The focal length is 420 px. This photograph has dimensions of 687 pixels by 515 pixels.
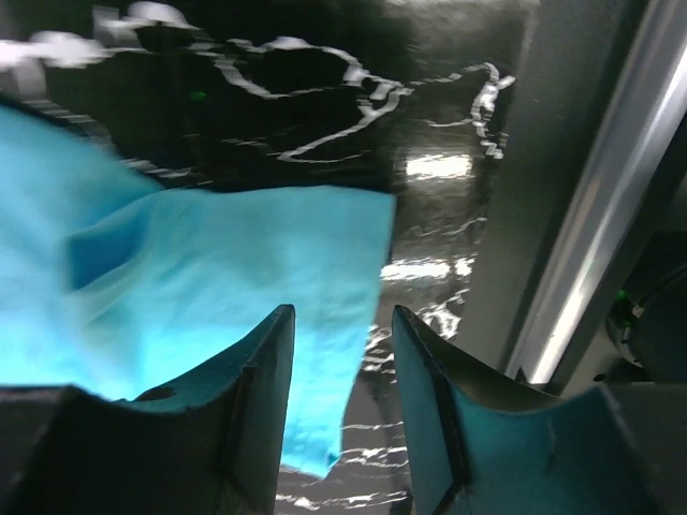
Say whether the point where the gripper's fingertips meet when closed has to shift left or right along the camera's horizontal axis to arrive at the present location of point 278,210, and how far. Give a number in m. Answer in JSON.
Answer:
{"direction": "left", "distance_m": 0.021}

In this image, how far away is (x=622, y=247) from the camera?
0.508 ft

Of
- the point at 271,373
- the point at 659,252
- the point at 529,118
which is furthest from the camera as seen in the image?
the point at 659,252

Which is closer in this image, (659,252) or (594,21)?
(594,21)

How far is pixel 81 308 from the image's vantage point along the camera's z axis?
0.14 metres

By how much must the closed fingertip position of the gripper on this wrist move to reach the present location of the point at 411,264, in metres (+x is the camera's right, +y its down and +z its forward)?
(0.026, -0.018, 0.009)

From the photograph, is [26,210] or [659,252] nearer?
[26,210]

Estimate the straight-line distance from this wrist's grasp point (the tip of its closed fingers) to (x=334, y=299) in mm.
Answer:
17

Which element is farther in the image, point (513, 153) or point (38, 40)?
point (513, 153)

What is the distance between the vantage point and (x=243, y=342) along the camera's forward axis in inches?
4.27

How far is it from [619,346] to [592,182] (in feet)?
0.23

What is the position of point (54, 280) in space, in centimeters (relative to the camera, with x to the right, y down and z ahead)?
(-9.9, 0.6, 14.1)

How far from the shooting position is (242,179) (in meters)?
0.13

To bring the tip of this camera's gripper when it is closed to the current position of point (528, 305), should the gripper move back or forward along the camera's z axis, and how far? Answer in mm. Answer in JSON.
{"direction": "forward", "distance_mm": 28}

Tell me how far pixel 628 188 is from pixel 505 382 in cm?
9.6

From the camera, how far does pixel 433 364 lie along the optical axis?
0.09m

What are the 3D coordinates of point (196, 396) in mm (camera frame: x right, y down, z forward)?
(-27, 24, 74)

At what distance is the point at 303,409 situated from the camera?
20.6 cm

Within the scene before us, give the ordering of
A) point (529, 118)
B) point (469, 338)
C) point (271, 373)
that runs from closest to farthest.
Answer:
point (271, 373), point (529, 118), point (469, 338)

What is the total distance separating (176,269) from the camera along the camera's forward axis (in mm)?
151

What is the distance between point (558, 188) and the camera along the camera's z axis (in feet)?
0.46

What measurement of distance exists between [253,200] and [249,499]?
0.09 meters

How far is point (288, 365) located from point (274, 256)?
0.04 meters

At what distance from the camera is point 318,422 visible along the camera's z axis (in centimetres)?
21.3

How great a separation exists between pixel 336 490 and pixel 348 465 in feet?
0.12

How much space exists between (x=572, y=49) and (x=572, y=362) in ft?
0.45

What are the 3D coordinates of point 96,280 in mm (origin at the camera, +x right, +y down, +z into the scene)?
(-86, 6, 142)
